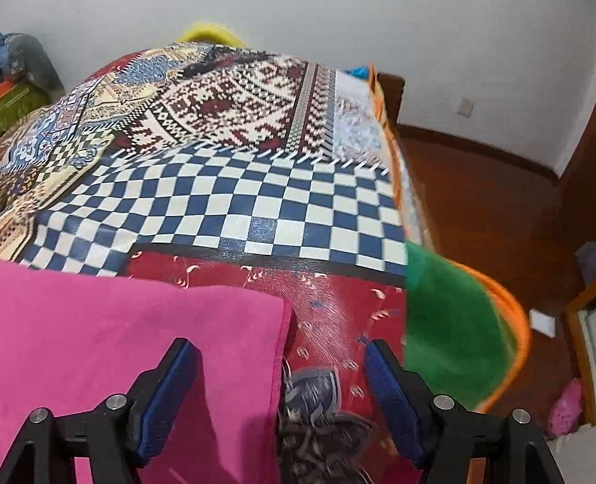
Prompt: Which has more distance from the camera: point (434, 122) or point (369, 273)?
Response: point (434, 122)

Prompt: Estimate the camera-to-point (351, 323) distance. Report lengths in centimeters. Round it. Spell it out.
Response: fourteen centimetres

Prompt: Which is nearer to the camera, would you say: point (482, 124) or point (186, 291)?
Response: point (186, 291)

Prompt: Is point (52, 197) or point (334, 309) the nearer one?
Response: point (334, 309)

